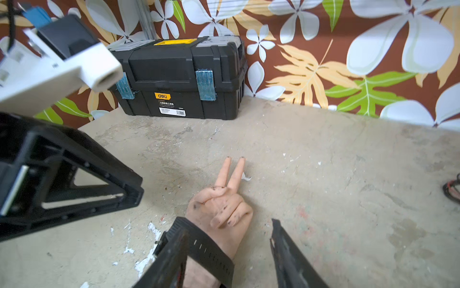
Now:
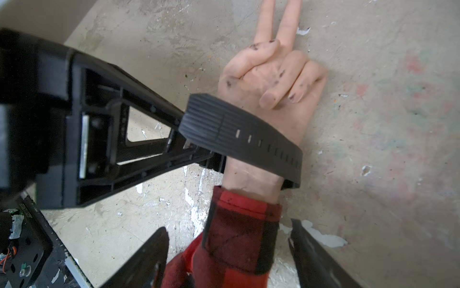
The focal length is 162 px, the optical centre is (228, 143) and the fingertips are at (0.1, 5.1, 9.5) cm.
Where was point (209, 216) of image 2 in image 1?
out of view
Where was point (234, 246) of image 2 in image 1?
out of view
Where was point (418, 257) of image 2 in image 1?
out of view
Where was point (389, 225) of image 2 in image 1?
out of view
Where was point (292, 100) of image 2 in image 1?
[229, 224]
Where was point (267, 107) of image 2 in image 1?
[214, 226]
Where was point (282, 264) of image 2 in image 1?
out of view
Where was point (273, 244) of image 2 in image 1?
out of view
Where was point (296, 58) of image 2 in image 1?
[234, 199]
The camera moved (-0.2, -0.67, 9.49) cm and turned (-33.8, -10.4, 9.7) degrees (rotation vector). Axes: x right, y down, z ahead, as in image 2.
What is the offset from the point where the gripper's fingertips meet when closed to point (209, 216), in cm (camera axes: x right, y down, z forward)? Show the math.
Same point in image 1: out of view, so can't triangulate
Depth by eye ≈ 11.9 cm
Right of the camera ≈ -1.4 cm
Down from the camera ≈ 5.0 cm
From the fingertips = (right, down, depth) - fingertips = (-1.4, 5.0, 11.9) - (0.1, 5.1, 9.5) = (-1.5, -0.1, 2.4) cm
Would closing now pinch that exact spot? no
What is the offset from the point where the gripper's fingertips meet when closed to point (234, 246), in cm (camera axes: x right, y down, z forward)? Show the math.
Same point in image 1: out of view, so can't triangulate
Depth by eye ≈ 10.7 cm
Right of the camera ≈ 0.4 cm
Down from the camera ≈ 6.4 cm
From the fingertips = (right, down, depth) - fingertips = (0.4, 6.4, 10.7) - (0.1, 5.1, 9.5) = (0.3, 1.3, 1.2) cm
Would closing now pinch that exact spot? maybe
